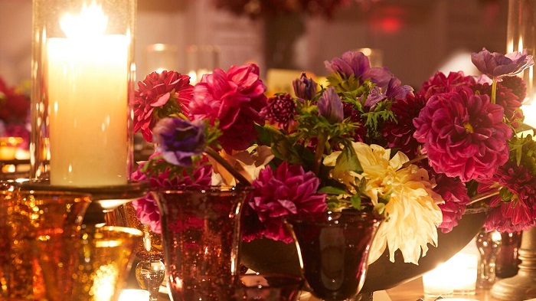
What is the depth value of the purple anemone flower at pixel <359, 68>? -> 1.273 meters
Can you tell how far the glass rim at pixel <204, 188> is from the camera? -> 1.101 meters
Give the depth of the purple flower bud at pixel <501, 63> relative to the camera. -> 1.231 meters
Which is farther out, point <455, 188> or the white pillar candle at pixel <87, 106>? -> point <455, 188>
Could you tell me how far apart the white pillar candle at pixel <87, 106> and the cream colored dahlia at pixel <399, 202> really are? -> 0.313 meters
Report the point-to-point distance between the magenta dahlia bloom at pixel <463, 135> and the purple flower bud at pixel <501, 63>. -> 0.109 meters
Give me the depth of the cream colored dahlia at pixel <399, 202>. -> 1.163 meters
